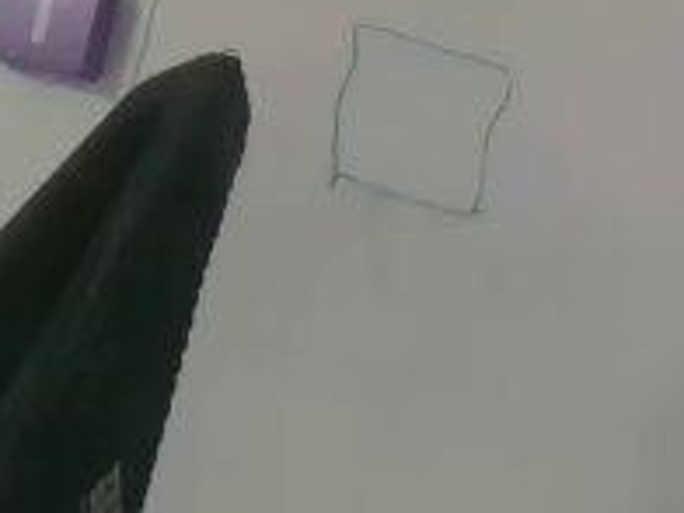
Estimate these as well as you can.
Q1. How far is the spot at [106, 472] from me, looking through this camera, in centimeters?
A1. 9.7 cm

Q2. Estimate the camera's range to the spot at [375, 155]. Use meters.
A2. 0.351 m

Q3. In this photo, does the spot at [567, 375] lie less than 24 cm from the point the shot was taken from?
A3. no

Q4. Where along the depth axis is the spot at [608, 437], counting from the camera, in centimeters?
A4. 34.5 cm

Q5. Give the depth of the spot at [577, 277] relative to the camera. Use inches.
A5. 13.5 in

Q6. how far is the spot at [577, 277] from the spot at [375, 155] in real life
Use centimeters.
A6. 7.2 cm

